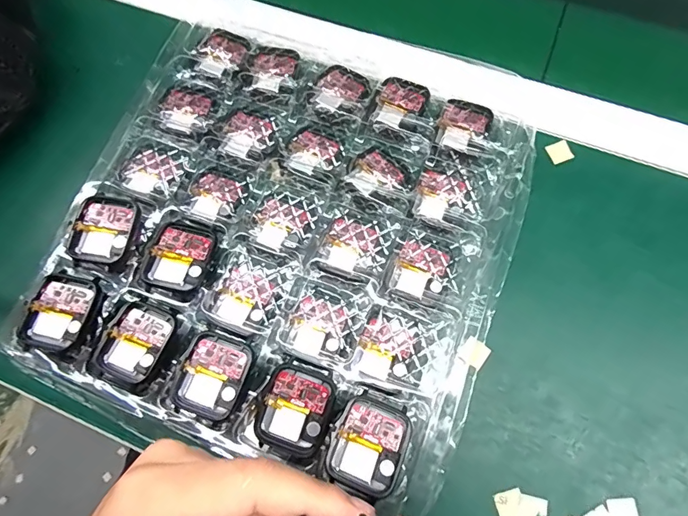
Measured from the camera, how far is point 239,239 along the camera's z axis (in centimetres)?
26.3

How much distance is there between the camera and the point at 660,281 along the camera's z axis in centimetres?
26.2

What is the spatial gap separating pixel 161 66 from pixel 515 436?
1.117 ft

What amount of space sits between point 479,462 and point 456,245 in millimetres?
127

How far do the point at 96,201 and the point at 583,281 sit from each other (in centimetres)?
31.9

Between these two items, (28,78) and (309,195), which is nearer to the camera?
(309,195)

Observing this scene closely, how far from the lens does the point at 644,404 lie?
23.8cm

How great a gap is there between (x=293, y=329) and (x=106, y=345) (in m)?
0.109

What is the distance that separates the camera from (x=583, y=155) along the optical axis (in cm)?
29.1

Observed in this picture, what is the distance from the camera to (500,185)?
0.259m

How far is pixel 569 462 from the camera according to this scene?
0.233 meters

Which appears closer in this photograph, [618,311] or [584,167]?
[618,311]

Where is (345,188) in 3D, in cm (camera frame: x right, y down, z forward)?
(0.1, -4.6, 27.2)

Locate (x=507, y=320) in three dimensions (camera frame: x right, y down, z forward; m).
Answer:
(0.104, 0.040, 0.261)

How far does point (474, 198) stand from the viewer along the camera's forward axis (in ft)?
0.864

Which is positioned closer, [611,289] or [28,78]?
[611,289]

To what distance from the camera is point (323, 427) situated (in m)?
0.220

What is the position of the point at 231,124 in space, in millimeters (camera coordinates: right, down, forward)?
(-80, -96, 294)

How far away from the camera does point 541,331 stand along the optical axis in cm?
25.8

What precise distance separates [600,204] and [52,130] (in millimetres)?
400

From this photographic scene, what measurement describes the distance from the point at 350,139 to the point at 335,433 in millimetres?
187
